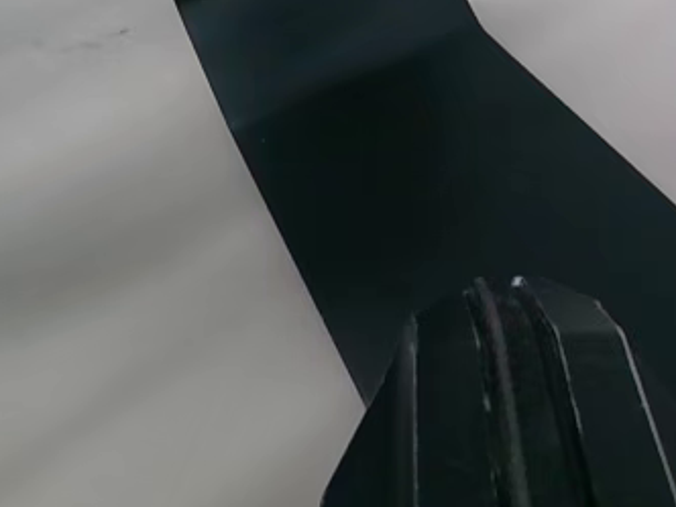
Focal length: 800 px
viewer distance to point <37, 489>	10.7 cm
farther from lens, point <125, 115> or point <170, 465>	point <125, 115>
point <147, 383> camera range	11.4 cm
point <528, 300> depth value	8.7 cm
